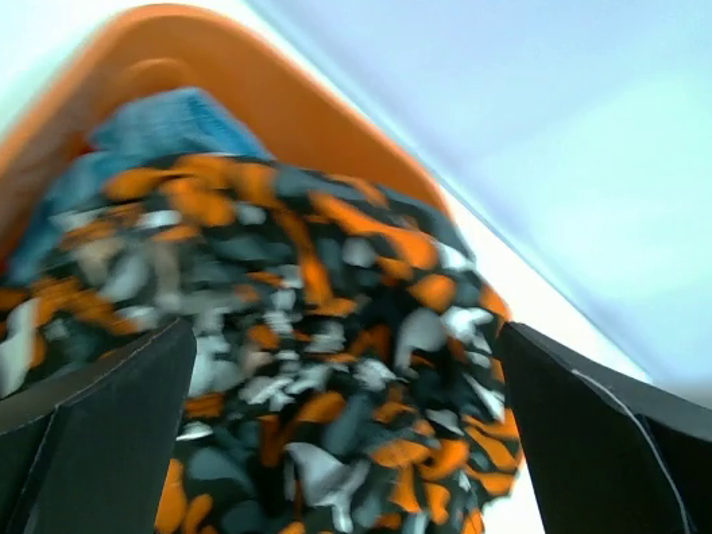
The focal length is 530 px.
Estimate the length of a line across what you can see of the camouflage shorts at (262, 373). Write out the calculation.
True size ≈ 36.0 cm
Edge pixels: (34, 217), (483, 525)
Size in pixels = √((483 − 34)² + (525 − 217)²) = 544 px
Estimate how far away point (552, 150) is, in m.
0.593
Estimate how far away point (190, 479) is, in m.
0.279
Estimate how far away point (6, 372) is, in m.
0.254
